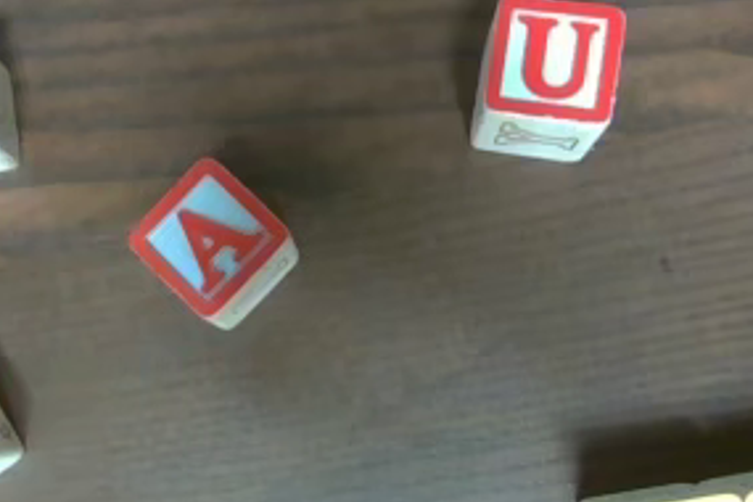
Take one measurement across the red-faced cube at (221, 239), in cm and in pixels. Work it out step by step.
Physical size ~ 3.0 cm
Opposite edges: (173, 289), (260, 201)
Size in pixels = sqrt((260 - 173)**2 + (289 - 201)**2) = 124 px
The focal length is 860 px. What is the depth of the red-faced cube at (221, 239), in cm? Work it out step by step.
Depth = focal length * physical size / size in pixels = 860 * 3.0 / 124 = 20.8 cm
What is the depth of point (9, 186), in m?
0.247
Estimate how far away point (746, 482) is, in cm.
20.2
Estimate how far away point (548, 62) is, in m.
0.204
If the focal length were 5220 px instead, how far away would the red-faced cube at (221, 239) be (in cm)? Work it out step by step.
Depth = focal length * physical size / size in pixels = 5220 * 3.0 / 124 = 126.3 cm
